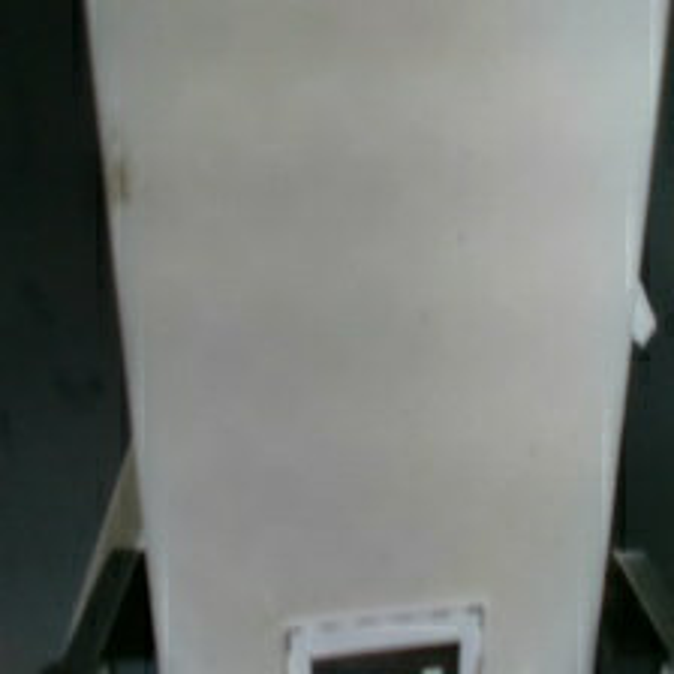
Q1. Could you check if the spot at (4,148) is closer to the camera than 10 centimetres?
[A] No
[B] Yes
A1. [A]

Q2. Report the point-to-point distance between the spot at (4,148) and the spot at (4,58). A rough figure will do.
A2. 2 centimetres

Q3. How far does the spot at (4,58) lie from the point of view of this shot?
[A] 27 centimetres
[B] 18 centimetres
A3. [B]

